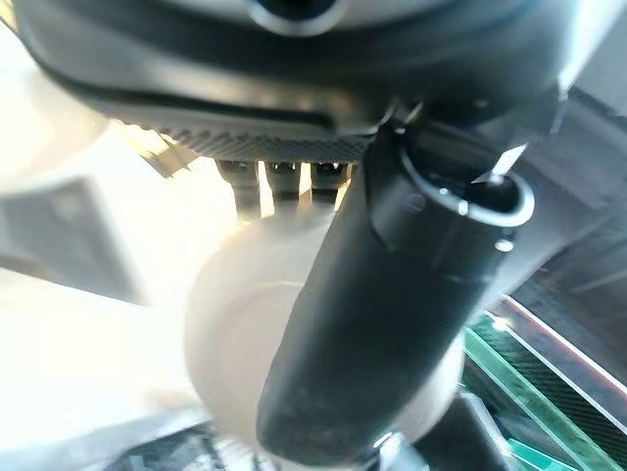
Looking through the camera, the point at (299, 65) is about 46 mm away.
The point at (407, 177) is at a depth of 48 mm.
Between the point at (286, 397) and the point at (344, 332), the distance is 31 mm.
Out of the point at (168, 104) and the point at (286, 397), closest to the camera is the point at (168, 104).
A string stretched from the point at (299, 65) to the point at (168, 104) would measure 25 mm.
The point at (390, 222) lies at roughly 50 mm from the camera.
